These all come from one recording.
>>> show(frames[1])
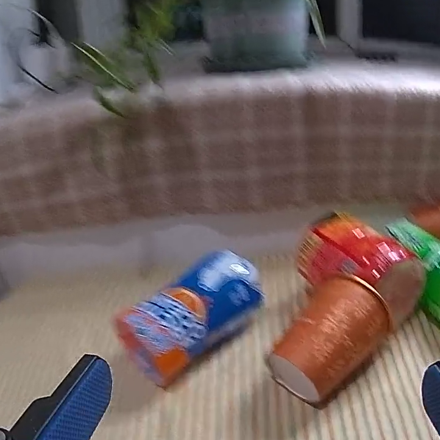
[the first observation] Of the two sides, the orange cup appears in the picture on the right.
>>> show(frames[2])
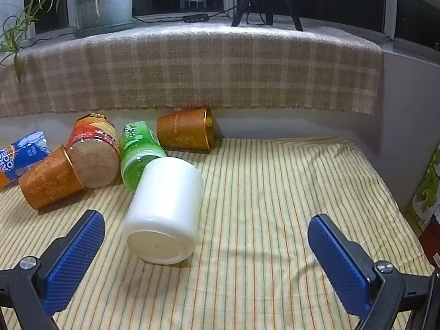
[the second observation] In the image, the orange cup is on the left.
